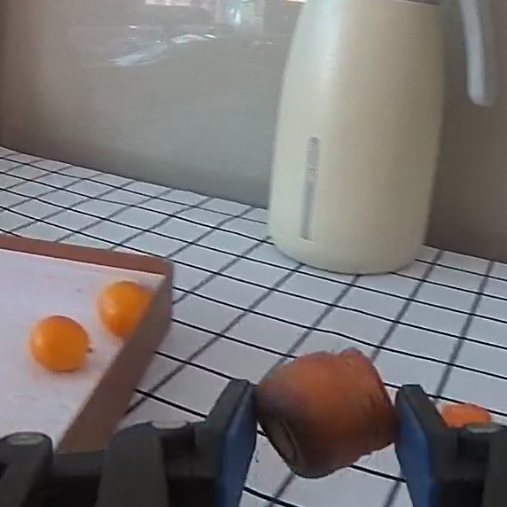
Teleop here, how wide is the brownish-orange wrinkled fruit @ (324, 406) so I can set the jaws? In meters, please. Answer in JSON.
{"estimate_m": 0.027}

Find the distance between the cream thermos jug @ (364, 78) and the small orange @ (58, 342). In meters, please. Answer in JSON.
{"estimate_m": 0.285}

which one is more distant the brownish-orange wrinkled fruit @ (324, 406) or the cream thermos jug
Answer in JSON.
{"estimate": "cream thermos jug"}

